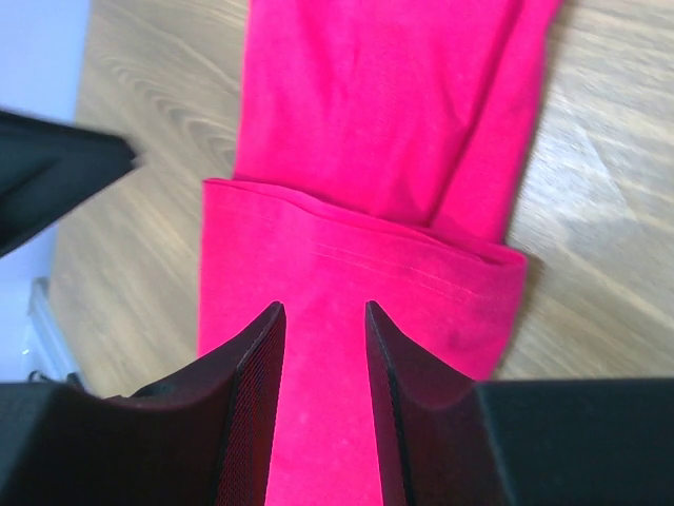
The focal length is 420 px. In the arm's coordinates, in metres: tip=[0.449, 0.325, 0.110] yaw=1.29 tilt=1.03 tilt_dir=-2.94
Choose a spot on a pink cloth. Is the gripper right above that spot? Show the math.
Pink cloth: at (387, 123)
Going straight down, the gripper lands at: (422, 292)
Gap right in the image: about -0.019 m
Gap up in the image: about 0.087 m
Image right, in the arm's axes = (cos(yaw), sin(yaw)) = (cos(1.29), sin(1.29)) = (0.277, 0.961)
Image up, in the arm's axes = (-sin(yaw), cos(yaw)) = (-0.961, 0.277)
Move = gap right * image right + gap up * image up = -0.019 * (0.277, 0.961) + 0.087 * (-0.961, 0.277) = (-0.089, 0.006) m
New position = tip + move = (0.449, 0.325) + (-0.089, 0.006) = (0.360, 0.331) m
Length of the move = sqrt((-0.089)^2 + 0.006^2) = 0.089 m
Lined up (within 0.02 m)? 0.089 >= 0.02, so no
